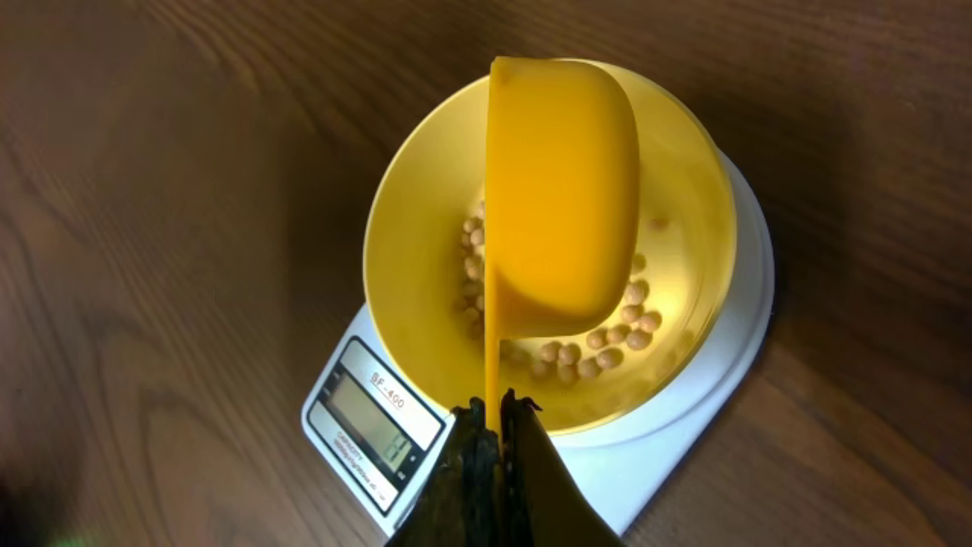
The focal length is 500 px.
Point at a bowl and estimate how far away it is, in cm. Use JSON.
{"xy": [430, 190], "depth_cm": 18.7}
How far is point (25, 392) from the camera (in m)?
0.390
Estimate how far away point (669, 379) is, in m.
0.126
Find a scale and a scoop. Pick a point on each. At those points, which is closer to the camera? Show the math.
Scale: at (375, 430), depth ≈ 23.3 cm
Scoop: at (562, 134), depth ≈ 9.4 cm
Comparison: 9.4 < 23.3
Closer: scoop
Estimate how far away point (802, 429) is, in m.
0.182
